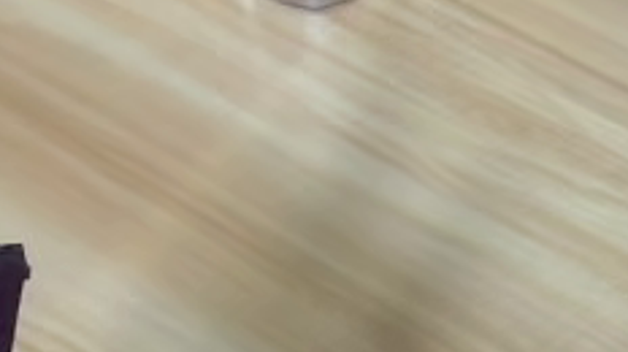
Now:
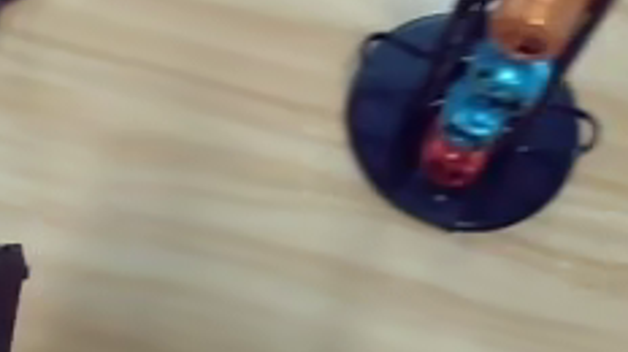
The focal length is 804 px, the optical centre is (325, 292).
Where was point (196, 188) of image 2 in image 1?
[531, 163]
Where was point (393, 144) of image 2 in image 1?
out of view
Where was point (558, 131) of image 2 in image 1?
out of view
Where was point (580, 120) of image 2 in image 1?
out of view
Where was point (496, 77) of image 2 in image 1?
out of view
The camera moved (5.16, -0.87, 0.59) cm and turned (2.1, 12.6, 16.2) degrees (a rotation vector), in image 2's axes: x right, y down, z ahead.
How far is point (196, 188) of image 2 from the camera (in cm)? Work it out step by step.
Same point in image 1: (531, 163)
Lens distortion: small
With the camera's turn undone = (531, 163) rotated by (-2.1, -12.6, -16.2) degrees = (313, 170)
Disparity in x = 313 - 196 = 117 px
Pixels from centre = 313 - 325 = -12 px
Depth = (focal length * move right - pixels from centre * move ahead) / disparity = (804 * 5.16 - (-12) * 0.59) / 117 = (4148.64 - (-7.08)) / 117 = 4155.72 / 117 = 35.5 cm
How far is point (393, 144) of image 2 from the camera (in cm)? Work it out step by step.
Same point in image 1: out of view, so can't triangulate
Depth by eye: about 36.3 cm
